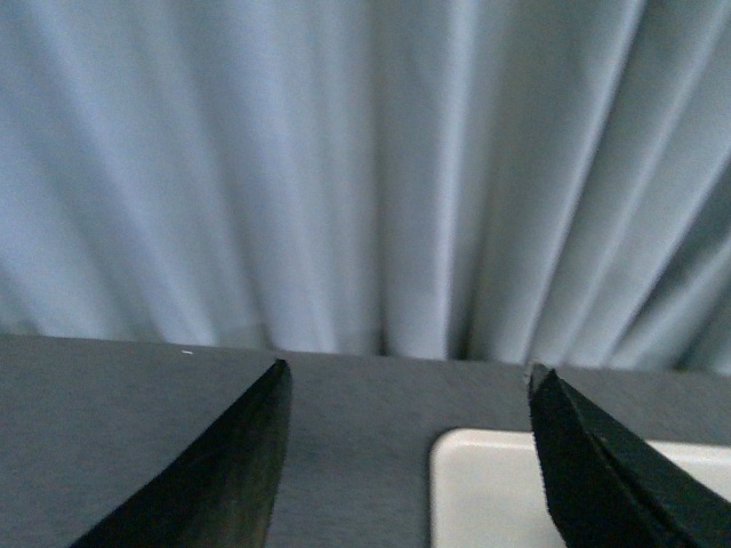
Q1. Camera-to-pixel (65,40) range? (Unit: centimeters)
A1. 31.1 centimetres

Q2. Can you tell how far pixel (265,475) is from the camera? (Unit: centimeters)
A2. 8.3 centimetres

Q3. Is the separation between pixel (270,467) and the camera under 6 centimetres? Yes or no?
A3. no

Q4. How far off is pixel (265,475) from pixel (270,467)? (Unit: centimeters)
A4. 0.2 centimetres

